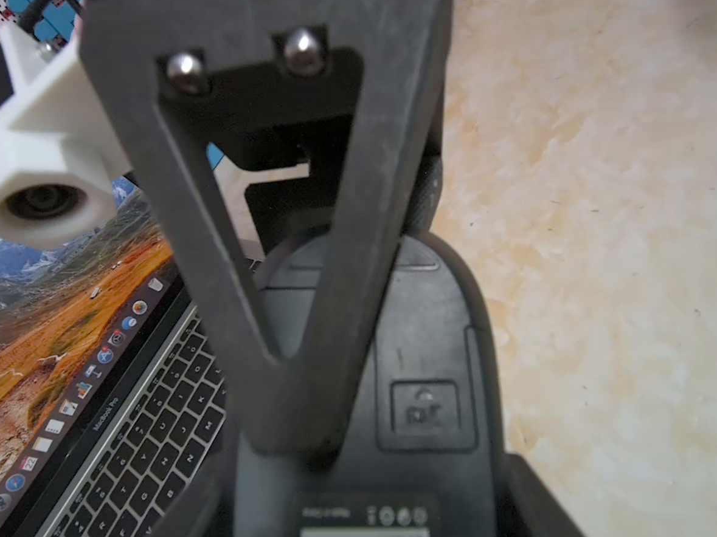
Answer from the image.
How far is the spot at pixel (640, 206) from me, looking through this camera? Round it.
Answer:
21 cm.
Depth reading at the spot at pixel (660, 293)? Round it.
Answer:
19 cm.
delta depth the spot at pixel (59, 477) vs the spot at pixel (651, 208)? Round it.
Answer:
7 cm.
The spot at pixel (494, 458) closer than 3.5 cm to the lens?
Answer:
No.
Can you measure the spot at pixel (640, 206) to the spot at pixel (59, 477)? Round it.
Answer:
39 cm.
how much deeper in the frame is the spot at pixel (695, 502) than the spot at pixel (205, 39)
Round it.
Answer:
8 cm.
